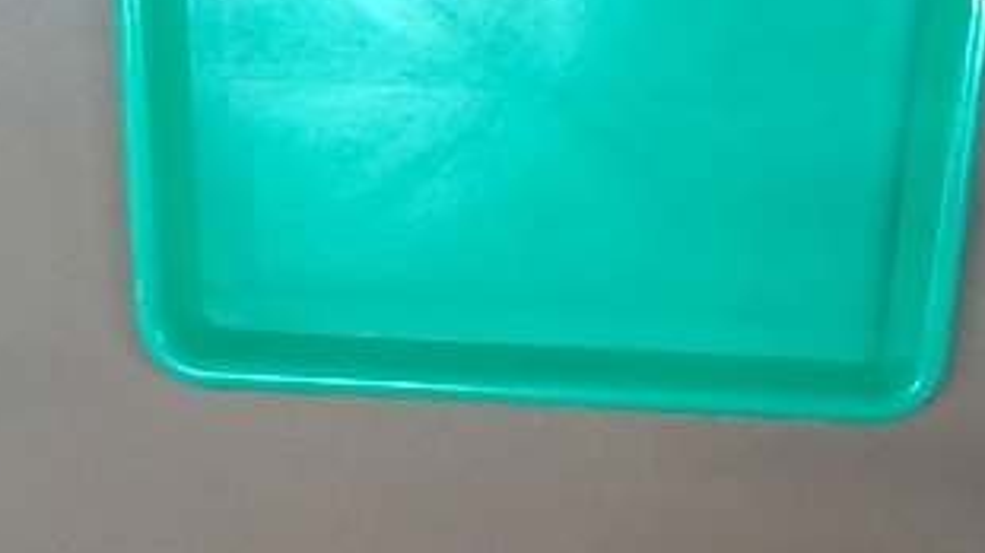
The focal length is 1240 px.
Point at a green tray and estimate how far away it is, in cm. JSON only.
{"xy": [554, 52], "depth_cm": 49.5}
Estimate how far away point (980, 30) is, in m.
0.465
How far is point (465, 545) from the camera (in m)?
0.565
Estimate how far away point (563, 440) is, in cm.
54.7
